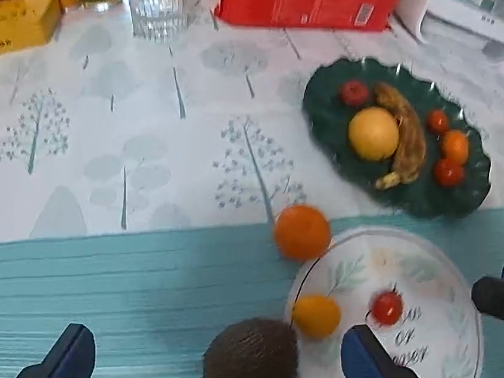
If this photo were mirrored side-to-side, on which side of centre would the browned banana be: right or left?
Left
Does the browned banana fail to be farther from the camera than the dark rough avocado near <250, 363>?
No
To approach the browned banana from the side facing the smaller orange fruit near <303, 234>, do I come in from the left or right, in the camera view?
Left
